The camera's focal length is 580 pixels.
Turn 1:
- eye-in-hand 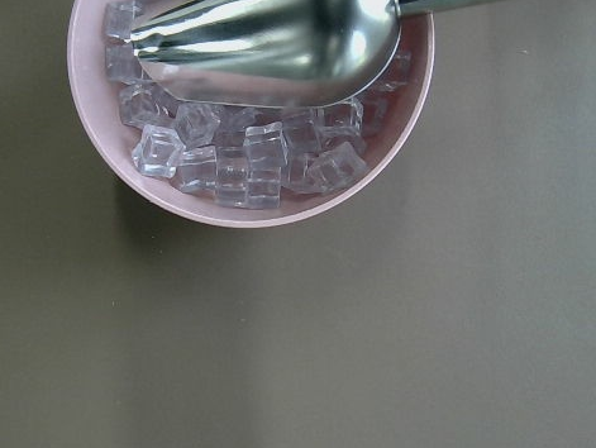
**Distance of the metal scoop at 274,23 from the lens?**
The z-distance from the camera to the metal scoop at 274,23 is 301 mm.

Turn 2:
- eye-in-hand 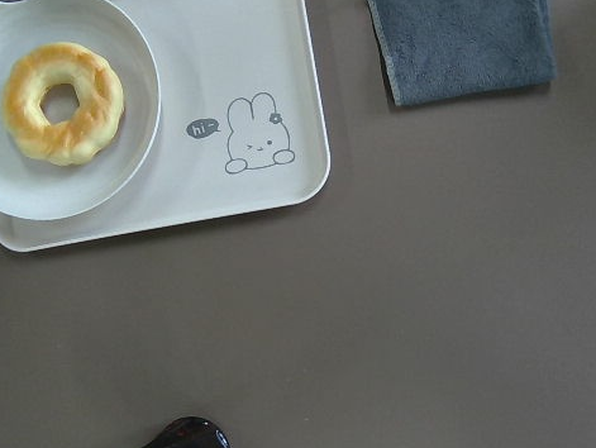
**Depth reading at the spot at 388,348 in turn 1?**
The camera is separated from the spot at 388,348 in turn 1 by 394 mm.

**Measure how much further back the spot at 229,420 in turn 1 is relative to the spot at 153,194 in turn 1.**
How much farther the spot at 229,420 in turn 1 is than the spot at 153,194 in turn 1 from the camera: 81 mm.

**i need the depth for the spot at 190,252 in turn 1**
The camera sees the spot at 190,252 in turn 1 at a depth of 402 mm.

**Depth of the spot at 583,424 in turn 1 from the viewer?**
The spot at 583,424 in turn 1 has a depth from the camera of 387 mm.

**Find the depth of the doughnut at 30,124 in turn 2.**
The z-distance from the camera to the doughnut at 30,124 in turn 2 is 480 mm.

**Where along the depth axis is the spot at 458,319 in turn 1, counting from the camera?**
The spot at 458,319 in turn 1 is at a depth of 395 mm.

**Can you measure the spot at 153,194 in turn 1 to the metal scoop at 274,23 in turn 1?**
The real-world distance between the spot at 153,194 in turn 1 and the metal scoop at 274,23 in turn 1 is approximately 109 mm.

